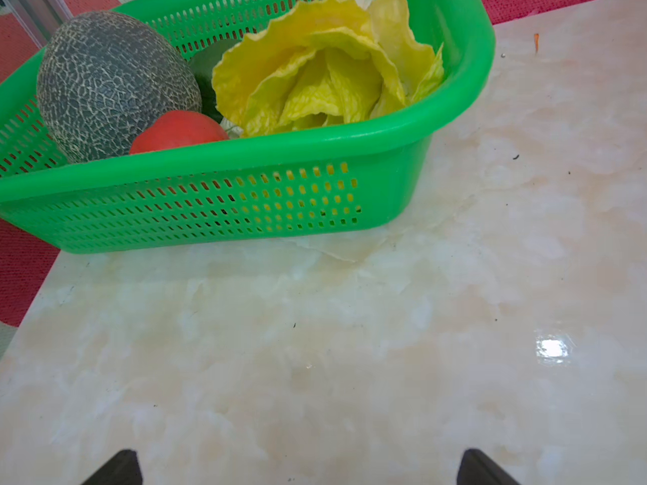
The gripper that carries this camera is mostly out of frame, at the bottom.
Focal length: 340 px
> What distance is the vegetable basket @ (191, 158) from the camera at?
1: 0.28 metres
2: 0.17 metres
2
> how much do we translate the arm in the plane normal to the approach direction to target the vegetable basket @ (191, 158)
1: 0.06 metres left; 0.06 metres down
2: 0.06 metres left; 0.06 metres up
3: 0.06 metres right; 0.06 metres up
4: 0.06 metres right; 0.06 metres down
2
